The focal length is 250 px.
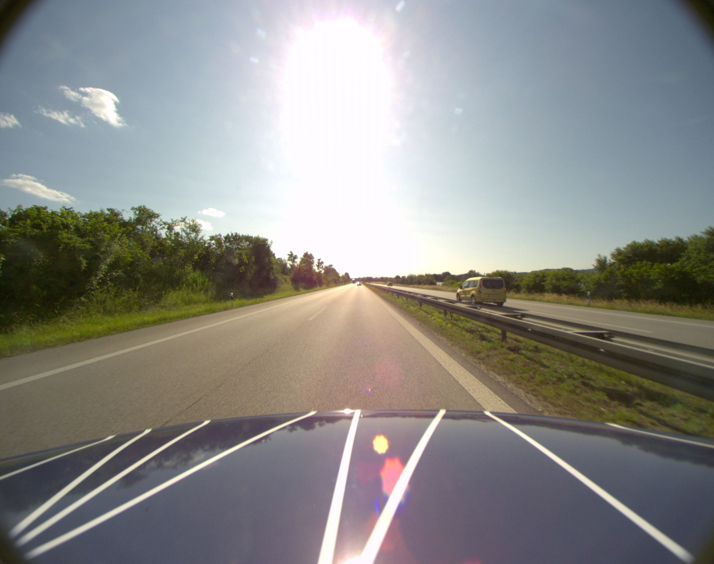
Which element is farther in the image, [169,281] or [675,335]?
[169,281]

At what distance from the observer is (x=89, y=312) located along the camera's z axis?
1129 cm

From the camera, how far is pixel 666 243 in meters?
70.4

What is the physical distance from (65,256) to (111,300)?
2.91 meters

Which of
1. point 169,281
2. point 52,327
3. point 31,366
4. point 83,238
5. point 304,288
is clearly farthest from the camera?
point 304,288

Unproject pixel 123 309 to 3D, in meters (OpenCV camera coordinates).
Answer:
(-11.96, 1.29, 12.77)

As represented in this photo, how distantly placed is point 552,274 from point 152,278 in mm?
44877

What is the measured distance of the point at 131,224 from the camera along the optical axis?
64.2 ft

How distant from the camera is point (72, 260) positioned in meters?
10.4

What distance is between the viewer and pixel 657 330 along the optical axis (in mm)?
8651

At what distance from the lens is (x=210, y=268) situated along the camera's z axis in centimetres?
2821

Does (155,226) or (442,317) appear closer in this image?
(442,317)

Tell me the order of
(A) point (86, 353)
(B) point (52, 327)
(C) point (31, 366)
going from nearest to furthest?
(C) point (31, 366) < (A) point (86, 353) < (B) point (52, 327)

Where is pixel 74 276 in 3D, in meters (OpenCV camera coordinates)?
(-12.46, -0.36, 11.00)

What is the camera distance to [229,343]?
23.5ft

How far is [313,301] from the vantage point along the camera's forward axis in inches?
879

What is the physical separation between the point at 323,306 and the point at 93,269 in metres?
11.4

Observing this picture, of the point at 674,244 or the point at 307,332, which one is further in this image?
the point at 674,244

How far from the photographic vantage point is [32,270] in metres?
9.43

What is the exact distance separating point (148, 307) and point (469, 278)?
55.1 m

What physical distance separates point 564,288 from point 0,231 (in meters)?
43.6

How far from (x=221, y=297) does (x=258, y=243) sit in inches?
452

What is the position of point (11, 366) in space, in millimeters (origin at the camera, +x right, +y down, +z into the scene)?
(-7796, 1840, 5643)
